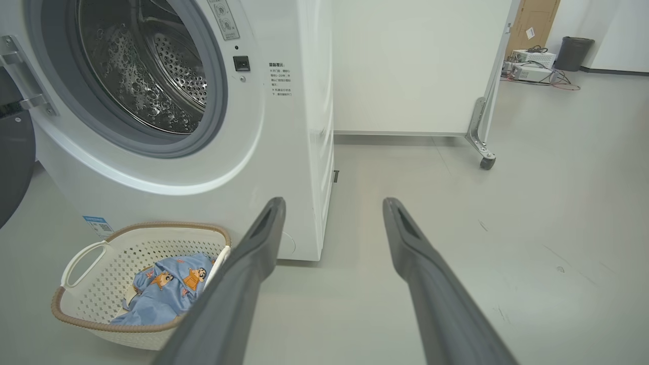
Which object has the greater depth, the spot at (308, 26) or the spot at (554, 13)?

The spot at (554, 13) lies farther out.

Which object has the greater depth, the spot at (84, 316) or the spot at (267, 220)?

The spot at (84, 316) lies farther out.

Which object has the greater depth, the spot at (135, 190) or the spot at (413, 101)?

The spot at (413, 101) lies farther out.

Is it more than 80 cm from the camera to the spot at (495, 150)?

Yep

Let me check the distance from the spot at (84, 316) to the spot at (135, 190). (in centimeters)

I'd say 25 cm.

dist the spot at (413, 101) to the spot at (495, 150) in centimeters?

43 cm or so.

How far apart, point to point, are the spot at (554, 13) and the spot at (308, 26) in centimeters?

Best guess: 309 cm.

